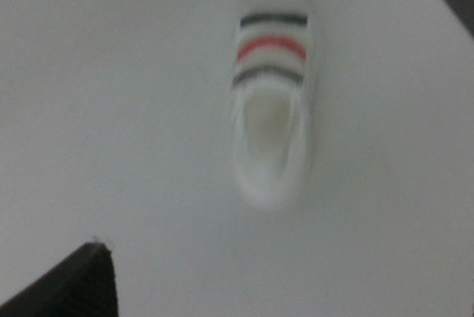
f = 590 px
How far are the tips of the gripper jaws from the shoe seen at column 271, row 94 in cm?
approx. 21.8 cm
